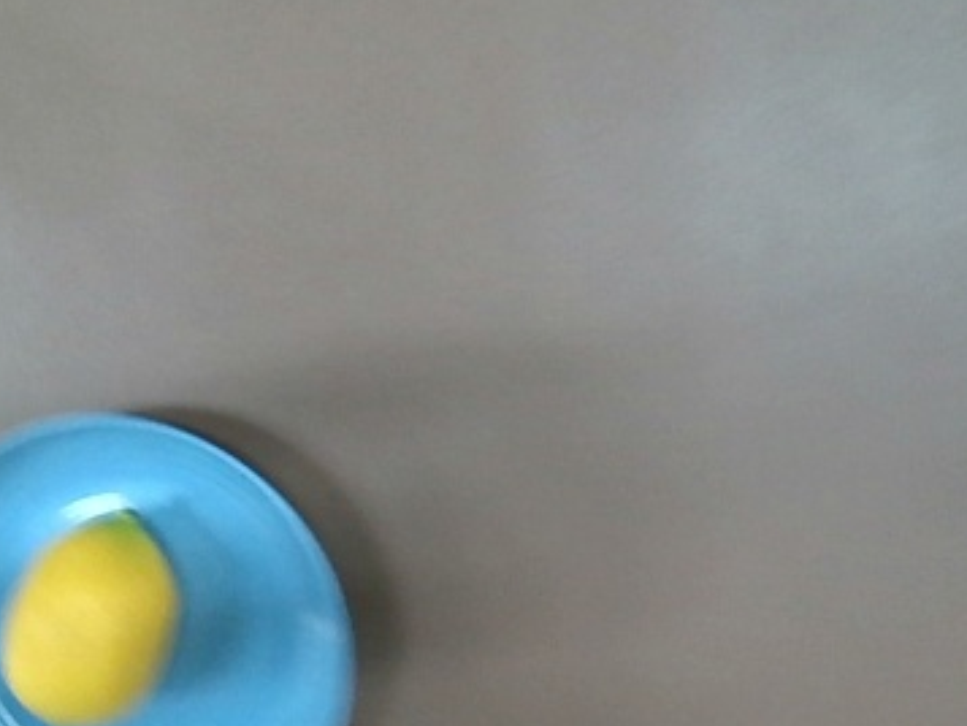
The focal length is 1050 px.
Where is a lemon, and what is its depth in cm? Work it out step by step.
Location: (93, 608)
Edges: (9, 682), (171, 574)
Size in pixels = √((171 − 9)² + (682 − 574)²) = 195 px
Physical size ≈ 7.4 cm
Distance = focal length × physical size ÷ size in pixels = 1050 × 7.4 ÷ 195 = 39.8 cm
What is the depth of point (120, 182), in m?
0.438
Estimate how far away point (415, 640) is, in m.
0.455
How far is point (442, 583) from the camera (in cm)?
44.9
